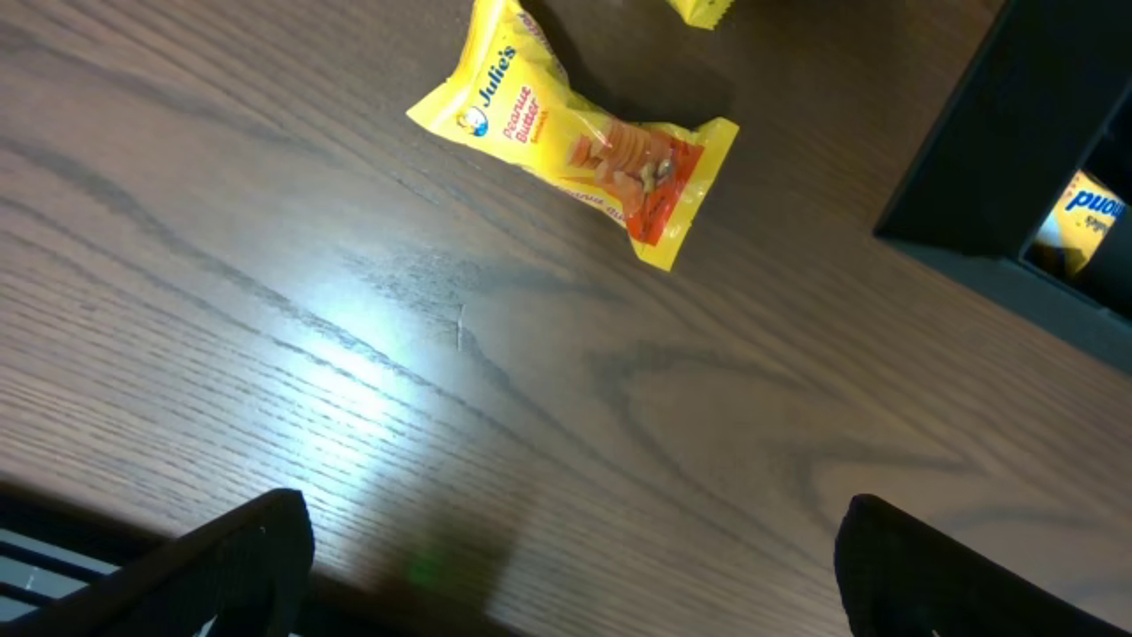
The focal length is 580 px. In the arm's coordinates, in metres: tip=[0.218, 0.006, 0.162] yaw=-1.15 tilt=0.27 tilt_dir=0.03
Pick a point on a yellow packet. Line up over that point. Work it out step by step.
Yellow packet: at (504, 107)
Going straight down, the gripper lands at: (528, 316)
Gap right in the picture ≈ -0.010 m
Gap up in the picture ≈ 0.086 m
Picture right, in the arm's axes = (cos(yaw), sin(yaw)) = (cos(-1.15), sin(-1.15)) = (0.408, -0.913)
Picture up, in the arm's axes = (-sin(yaw), cos(yaw)) = (0.913, 0.408)
Move = gap right × picture right + gap up × picture up = -0.010 × (0.408, -0.913) + 0.086 × (0.913, 0.408) = (0.074, 0.044) m
Goal = tip + move = (0.218, 0.006) + (0.074, 0.044) = (0.292, 0.050) m
Distance to move = √(0.074² + 0.044²) = 0.086 m
Lined up already (within 0.02 m)? 0.086 ≥ 0.02, so no
